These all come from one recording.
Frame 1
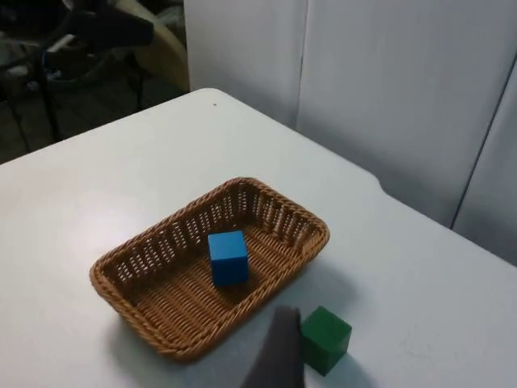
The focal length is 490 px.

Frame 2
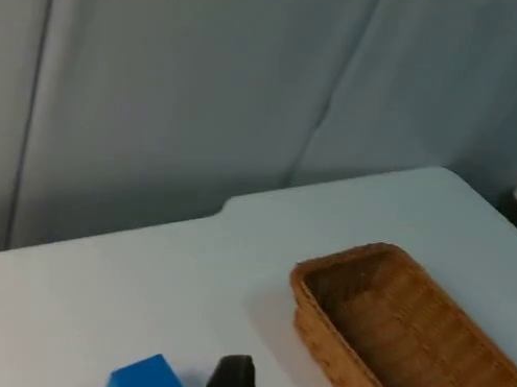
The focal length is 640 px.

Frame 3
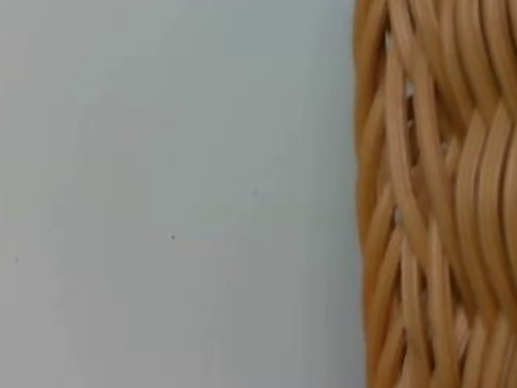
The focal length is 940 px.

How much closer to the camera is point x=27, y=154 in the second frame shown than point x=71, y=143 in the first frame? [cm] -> 29.4 centimetres.
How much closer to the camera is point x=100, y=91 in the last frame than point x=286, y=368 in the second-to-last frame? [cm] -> 40.4 centimetres.
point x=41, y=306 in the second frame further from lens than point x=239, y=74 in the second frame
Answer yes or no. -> No.
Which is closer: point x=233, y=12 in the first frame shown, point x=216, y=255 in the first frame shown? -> Point x=216, y=255 in the first frame shown.
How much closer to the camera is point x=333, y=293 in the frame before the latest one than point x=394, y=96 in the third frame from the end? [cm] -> 12.6 centimetres.
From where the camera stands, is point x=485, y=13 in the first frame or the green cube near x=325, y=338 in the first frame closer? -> The green cube near x=325, y=338 in the first frame.
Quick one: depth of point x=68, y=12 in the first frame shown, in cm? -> Approximately 42.4 centimetres.
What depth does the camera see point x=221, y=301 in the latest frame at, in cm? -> Approximately 28.4 centimetres.
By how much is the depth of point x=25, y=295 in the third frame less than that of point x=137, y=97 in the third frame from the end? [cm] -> 254.0 centimetres.
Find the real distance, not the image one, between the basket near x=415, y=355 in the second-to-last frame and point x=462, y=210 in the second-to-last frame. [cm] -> Approximately 38.8 centimetres.
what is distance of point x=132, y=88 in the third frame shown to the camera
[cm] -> Approximately 27.2 centimetres.
